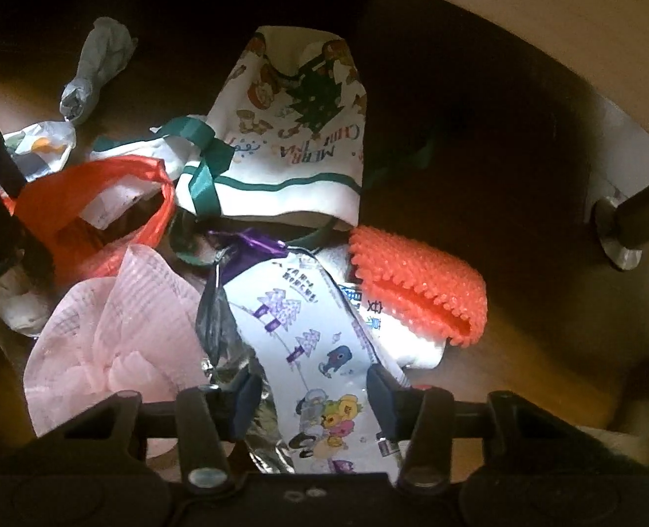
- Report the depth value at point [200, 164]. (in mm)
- 223 millimeters
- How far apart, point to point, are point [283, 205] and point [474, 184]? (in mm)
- 175 millimeters
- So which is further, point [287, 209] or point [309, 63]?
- point [309, 63]
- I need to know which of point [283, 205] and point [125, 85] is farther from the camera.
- point [125, 85]
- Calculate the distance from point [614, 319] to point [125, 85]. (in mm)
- 555 millimeters
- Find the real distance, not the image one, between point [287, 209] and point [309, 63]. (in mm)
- 141 millimeters
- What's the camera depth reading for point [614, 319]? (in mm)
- 269 millimeters
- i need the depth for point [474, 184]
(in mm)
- 298 millimeters
